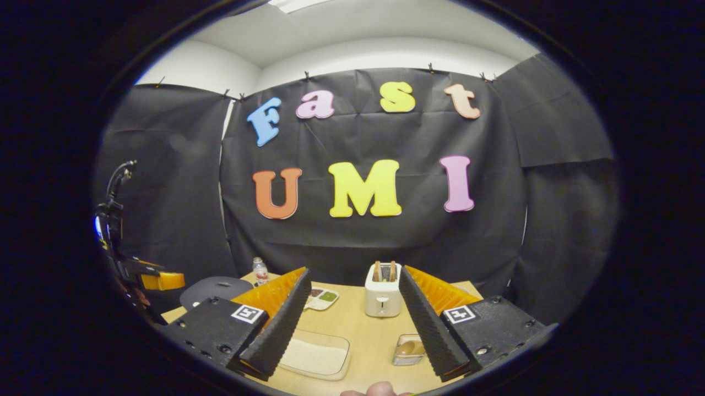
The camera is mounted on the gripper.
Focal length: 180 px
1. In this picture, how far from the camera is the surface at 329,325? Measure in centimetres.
46.2 cm, roughly.
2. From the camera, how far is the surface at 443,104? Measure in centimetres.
Its depth is about 81.9 cm.
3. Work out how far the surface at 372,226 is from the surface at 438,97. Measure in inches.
Looks like 38.7 in.
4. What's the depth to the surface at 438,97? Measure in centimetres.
Approximately 82.5 cm.
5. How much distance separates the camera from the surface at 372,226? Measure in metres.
Around 0.861 m.
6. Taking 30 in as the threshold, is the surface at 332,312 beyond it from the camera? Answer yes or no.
No
